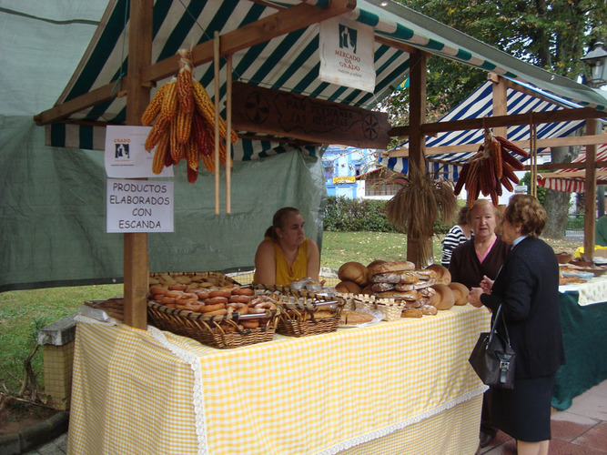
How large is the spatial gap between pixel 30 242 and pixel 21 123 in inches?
39.3

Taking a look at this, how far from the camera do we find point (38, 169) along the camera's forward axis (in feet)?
13.8

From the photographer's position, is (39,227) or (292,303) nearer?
(292,303)

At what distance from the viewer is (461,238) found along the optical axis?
561 centimetres

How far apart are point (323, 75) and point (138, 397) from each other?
183cm

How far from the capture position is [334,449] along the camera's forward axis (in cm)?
251

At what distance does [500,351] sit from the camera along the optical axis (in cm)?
287

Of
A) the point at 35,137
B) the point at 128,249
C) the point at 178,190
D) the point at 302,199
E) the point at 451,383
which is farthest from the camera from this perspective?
the point at 302,199

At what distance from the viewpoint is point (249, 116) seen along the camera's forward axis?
360 cm

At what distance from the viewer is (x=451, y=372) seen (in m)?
3.26

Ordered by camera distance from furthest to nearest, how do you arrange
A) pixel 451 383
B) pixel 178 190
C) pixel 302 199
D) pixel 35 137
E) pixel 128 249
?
pixel 302 199 > pixel 178 190 > pixel 35 137 > pixel 451 383 > pixel 128 249

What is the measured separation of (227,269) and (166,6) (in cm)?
316

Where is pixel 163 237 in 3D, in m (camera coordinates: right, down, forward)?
(-1.47, 0.11, 5.15)

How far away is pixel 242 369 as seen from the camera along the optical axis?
7.28ft

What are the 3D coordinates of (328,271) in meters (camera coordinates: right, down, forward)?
(0.42, 0.75, 8.36)

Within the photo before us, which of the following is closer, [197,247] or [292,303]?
[292,303]

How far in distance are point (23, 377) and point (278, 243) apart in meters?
2.72

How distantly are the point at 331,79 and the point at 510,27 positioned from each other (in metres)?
14.0

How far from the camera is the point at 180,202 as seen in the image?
5227mm

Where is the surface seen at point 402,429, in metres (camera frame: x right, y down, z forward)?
(0.60, 1.22, 2.97)

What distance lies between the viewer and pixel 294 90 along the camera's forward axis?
5.03 meters

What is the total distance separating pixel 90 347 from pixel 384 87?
4.11 metres

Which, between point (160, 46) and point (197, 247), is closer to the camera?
point (160, 46)
